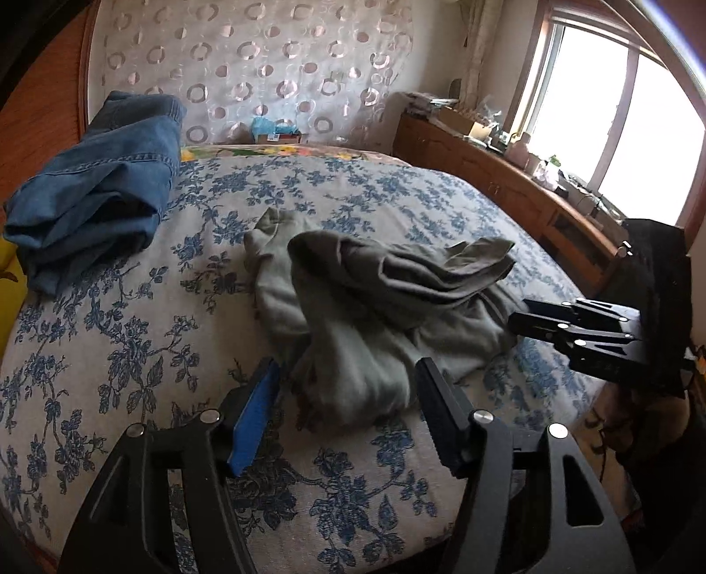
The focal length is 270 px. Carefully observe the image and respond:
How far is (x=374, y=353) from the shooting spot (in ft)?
0.45

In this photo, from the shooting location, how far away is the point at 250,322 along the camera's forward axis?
0.17 meters

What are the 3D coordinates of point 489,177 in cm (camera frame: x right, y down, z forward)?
(86.5, -72.1, 135.8)

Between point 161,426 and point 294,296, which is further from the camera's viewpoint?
point 294,296

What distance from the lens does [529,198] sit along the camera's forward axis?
115.2 cm

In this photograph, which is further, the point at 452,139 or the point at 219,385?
the point at 452,139

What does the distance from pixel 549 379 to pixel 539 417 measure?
4.4 centimetres

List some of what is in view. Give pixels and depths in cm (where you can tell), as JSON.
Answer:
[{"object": "cluttered wooden cabinet", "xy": [508, 186], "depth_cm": 125.9}, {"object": "bright window", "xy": [618, 111]}, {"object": "flowered bedspread", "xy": [133, 331], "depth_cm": 13.8}]

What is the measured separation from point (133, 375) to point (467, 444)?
168mm

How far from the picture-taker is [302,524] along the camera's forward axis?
91 mm

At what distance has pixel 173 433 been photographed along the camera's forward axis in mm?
66

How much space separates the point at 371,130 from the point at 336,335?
2216 mm

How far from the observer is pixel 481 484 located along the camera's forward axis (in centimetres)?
4.7

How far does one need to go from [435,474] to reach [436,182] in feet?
1.53

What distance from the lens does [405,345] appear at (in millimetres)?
147

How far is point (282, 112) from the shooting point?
159.1 centimetres

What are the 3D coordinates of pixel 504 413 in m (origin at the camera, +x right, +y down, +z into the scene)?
(0.111, 0.081, 0.155)

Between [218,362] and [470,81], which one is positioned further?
[470,81]
